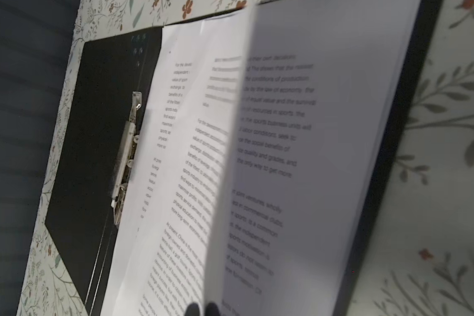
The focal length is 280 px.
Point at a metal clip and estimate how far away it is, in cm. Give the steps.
Pixel: (125, 159)
Edge pixels: (113, 211), (140, 92)
Apparent size = √((140 − 113)² + (211 − 92)²) = 122 px
Actual size ≈ 11.9 cm
Distance = focal length × actual size / apparent size = 280 × 11.9 / 122 = 27.3 cm
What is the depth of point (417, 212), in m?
0.114
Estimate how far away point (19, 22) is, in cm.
54.7
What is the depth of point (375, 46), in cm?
13.3
